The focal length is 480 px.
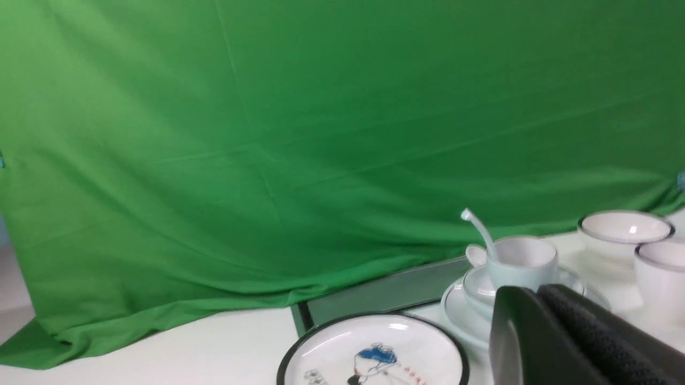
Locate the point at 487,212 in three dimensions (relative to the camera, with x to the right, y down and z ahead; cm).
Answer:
(21.6, 2.1, 73.2)

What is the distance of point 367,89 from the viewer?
641 millimetres

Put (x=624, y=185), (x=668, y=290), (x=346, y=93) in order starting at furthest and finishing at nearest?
(x=624, y=185) > (x=346, y=93) > (x=668, y=290)

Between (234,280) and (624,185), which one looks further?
(624,185)

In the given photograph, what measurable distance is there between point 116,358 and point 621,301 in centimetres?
60.8

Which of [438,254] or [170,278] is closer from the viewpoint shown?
[170,278]

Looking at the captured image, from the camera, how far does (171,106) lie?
1.953ft

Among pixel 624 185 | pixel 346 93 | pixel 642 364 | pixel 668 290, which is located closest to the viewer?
pixel 642 364

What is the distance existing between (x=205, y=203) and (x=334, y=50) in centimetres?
25.9

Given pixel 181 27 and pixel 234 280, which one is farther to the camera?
pixel 234 280

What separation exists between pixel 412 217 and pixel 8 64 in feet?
1.773

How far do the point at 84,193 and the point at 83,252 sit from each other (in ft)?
0.253

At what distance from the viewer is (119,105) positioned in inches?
22.98

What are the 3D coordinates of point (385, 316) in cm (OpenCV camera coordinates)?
(4.7, 13.8, 56.3)

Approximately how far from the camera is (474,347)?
0.525m

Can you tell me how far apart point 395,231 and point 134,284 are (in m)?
0.361

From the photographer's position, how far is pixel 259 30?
1.948 feet

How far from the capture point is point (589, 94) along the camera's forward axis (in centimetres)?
71.7

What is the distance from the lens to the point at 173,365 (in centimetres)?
56.2

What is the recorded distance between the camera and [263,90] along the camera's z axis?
611 mm

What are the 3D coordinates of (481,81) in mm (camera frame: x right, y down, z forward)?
(190, -164, 674)

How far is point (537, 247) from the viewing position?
54.0cm

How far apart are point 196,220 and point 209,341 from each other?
0.509ft
